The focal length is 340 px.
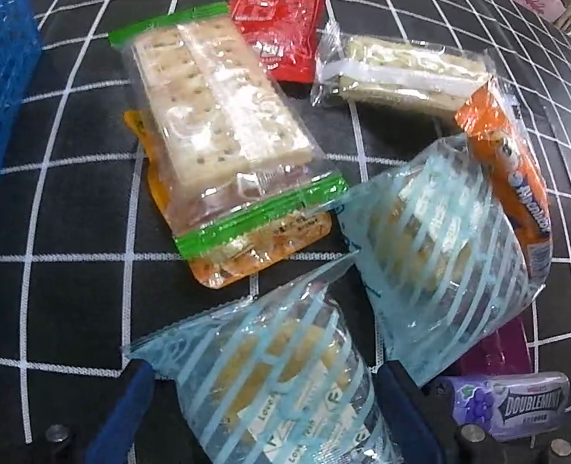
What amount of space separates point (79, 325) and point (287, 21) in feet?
0.590

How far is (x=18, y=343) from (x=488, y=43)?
356 millimetres

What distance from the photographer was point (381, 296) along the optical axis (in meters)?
0.120

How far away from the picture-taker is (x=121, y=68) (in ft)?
0.485

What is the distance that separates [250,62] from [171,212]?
0.078 metres

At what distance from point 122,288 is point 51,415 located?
61mm

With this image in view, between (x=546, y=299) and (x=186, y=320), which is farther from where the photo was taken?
(x=546, y=299)

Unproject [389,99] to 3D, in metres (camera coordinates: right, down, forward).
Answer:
(0.048, -0.061, 0.144)

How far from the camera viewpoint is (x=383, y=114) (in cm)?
16.0

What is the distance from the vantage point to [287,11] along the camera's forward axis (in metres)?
0.168

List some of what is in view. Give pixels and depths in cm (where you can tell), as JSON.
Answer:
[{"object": "clear-wrapped pale bar", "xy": [403, 70]}, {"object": "orange pouch", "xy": [252, 254], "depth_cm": 12.0}, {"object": "orange packet", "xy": [514, 176]}, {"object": "red packet", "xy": [286, 31], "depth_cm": 16.0}, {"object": "blue-striped clear cracker pack", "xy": [286, 415]}]

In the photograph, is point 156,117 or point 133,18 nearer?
point 156,117

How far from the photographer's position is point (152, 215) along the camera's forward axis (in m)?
0.127

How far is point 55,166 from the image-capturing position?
0.417ft

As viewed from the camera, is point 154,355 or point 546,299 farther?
point 546,299

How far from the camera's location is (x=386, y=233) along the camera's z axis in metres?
0.118

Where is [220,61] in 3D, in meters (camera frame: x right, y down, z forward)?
(-0.027, -0.075, 0.135)

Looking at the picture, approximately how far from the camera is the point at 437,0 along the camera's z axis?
217 mm
